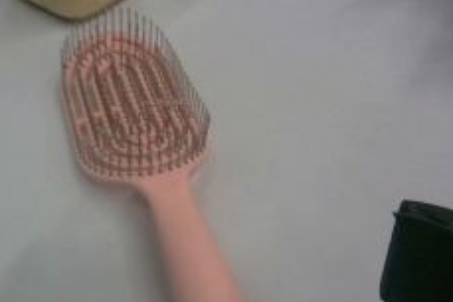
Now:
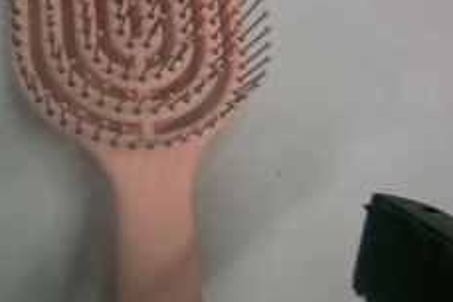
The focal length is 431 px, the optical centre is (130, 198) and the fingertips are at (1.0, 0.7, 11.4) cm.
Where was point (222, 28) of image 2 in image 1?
[181, 112]
